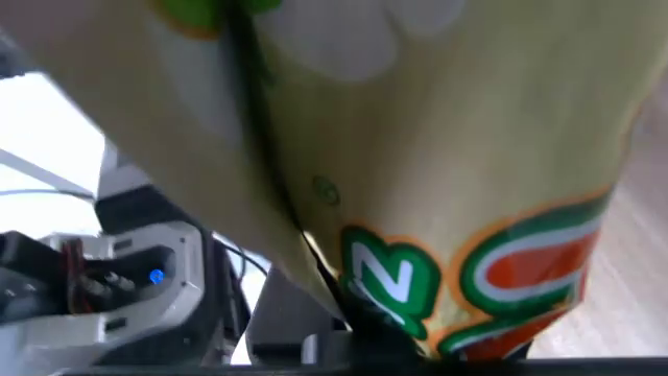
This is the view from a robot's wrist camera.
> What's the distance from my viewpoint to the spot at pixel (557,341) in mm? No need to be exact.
roughly 336 millimeters
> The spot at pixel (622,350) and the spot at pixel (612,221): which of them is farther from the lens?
the spot at pixel (612,221)
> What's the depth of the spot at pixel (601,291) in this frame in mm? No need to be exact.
roughly 342 millimeters
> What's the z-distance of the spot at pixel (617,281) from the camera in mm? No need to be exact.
roughly 342 millimeters
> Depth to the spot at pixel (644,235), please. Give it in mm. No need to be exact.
roughly 355 millimeters
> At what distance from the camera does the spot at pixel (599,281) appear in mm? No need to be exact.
roughly 347 millimeters
